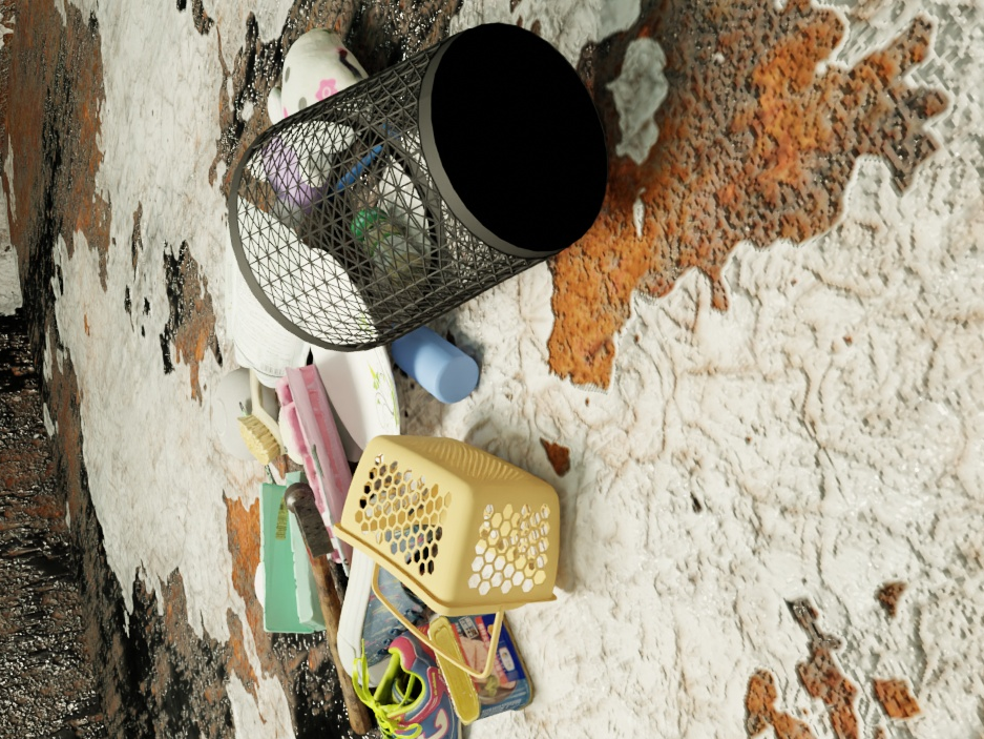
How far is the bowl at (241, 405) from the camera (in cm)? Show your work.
Opposite edges: (233, 370), (246, 460)
True span ≈ 12.9 cm
Span in pixels = √((246 − 233)² + (460 − 370)²) = 91 px
Focal length ≈ 960 px
Depth = focal length × true span / span in pixels = 960 × 12.9 / 91 = 136.1 cm
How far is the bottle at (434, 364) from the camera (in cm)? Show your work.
Opposite edges: (401, 336), (471, 392)
True span ≈ 8.5 cm
Span in pixels = √((471 − 401)² + (392 − 336)²) = 90 px
Depth = focal length × true span / span in pixels = 960 × 8.5 / 90 = 90.7 cm
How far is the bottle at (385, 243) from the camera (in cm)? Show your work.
Opposite edges: (370, 207), (410, 285)
True span ≈ 8.7 cm
Span in pixels = √((410 − 370)² + (285 − 207)²) = 88 px
Depth = focal length × true span / span in pixels = 960 × 8.7 / 88 = 94.9 cm
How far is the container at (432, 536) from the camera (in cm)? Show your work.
Opposite edges: (332, 527), (560, 527)
True span ≈ 19.8 cm
Span in pixels = 560 − 332 = 228 px
Depth = focal length × true span / span in pixels = 960 × 19.8 / 228 = 83.4 cm
